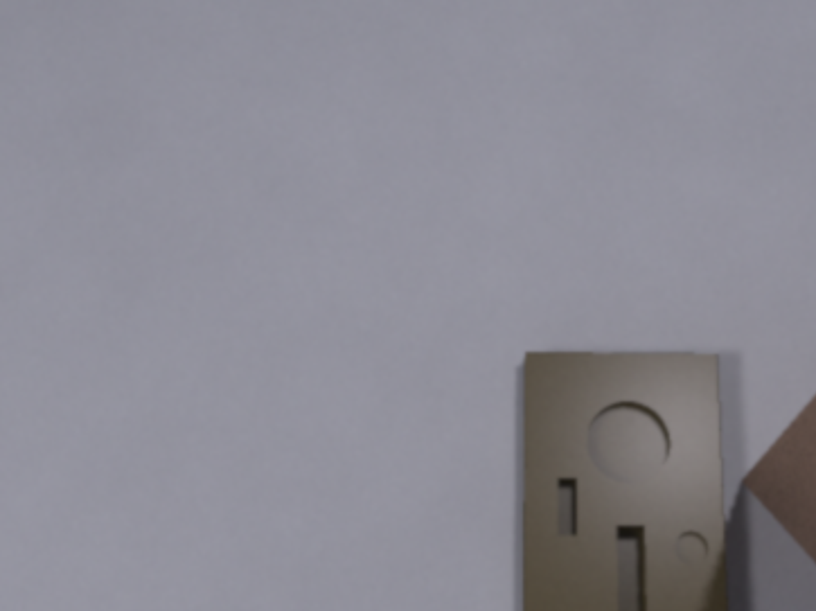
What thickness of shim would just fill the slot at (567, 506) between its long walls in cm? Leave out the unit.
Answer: 0.7
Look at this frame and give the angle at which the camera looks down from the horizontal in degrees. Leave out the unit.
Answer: 71
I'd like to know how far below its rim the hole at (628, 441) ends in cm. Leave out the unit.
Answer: 0.6
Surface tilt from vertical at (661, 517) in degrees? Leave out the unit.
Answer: 90
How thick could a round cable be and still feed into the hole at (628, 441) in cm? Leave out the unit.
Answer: 3.0
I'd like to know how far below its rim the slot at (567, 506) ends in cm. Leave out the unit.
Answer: 0.9
